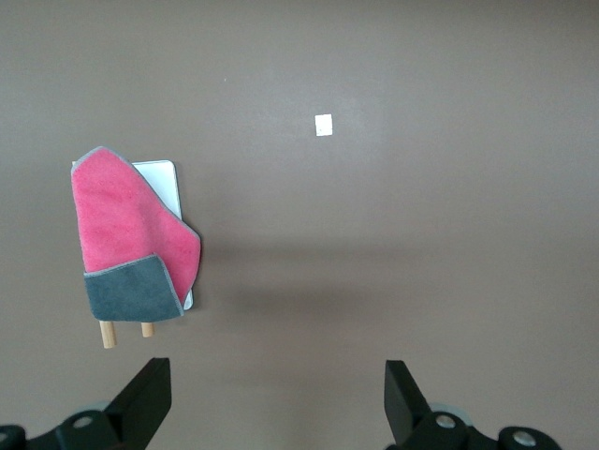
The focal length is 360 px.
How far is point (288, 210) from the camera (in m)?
0.567
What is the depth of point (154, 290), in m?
0.489
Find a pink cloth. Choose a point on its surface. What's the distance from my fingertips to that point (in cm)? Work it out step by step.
Where the fingertips would meet: pixel (279, 366), depth ≈ 16.4 cm
Pink cloth: pixel (125, 224), depth ≈ 46.7 cm
Forward = object depth - fingertip depth = 46.7 - 16.4 = 30.3 cm
Right of the fingertips ≈ -21.8 cm
Down from the fingertips ≈ -6.8 cm
Distance = √(forward² + right² + down²) = √(30.3² + (-21.8)² + (-6.8)²) = 37.9 cm
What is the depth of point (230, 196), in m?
0.567
